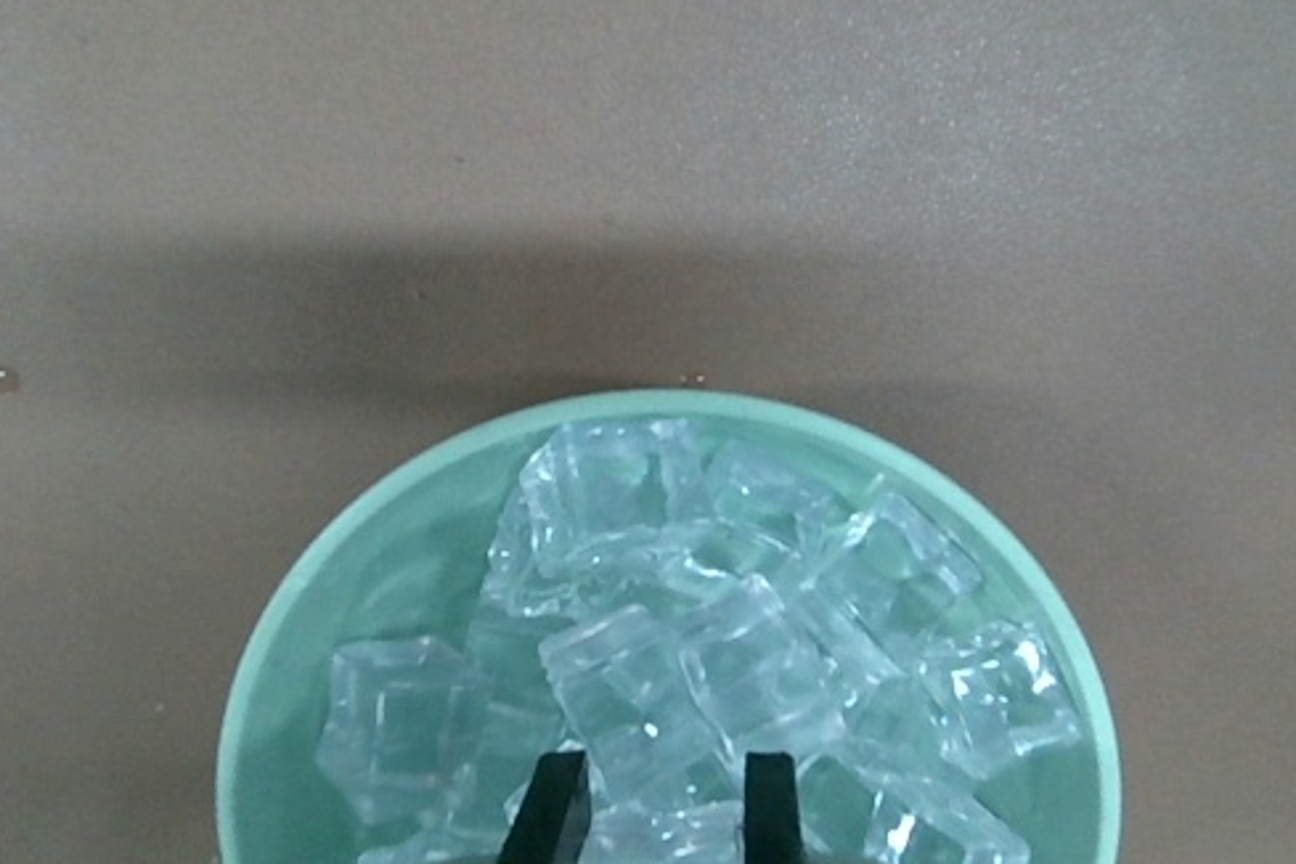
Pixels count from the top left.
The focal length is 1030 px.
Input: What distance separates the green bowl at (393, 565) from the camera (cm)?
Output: 16.3 cm
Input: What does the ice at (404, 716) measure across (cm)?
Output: 2.5 cm
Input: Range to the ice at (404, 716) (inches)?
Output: 6.8 in
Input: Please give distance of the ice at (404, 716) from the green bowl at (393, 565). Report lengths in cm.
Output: 2.8 cm
